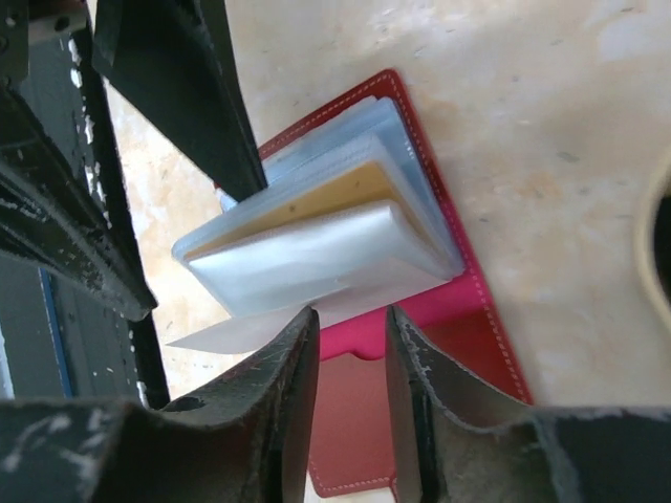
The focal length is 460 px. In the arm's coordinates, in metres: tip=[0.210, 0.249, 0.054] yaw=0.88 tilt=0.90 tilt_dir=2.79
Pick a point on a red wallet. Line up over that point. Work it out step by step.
Red wallet: pixel (451, 309)
Going straight down, the gripper lands at: (372, 309)
Error right in the picture ≈ 0.023 m
Error up in the picture ≈ -0.002 m
Picture right, in the arm's axes = (cos(yaw), sin(yaw)) = (cos(0.88), sin(0.88)) = (0.637, 0.771)
Picture up, in the arm's axes = (-sin(yaw), cos(yaw)) = (-0.771, 0.637)
Move = error right × picture right + error up × picture up = 0.023 × (0.637, 0.771) + (-0.002) × (-0.771, 0.637) = (0.016, 0.016) m
New position = tip + move = (0.210, 0.249) + (0.016, 0.016) = (0.226, 0.265) m
Length of the move = √(0.016² + 0.016²) = 0.023 m
Lined up before the move (within 0.02 m)? 0.023 ≥ 0.02, so no
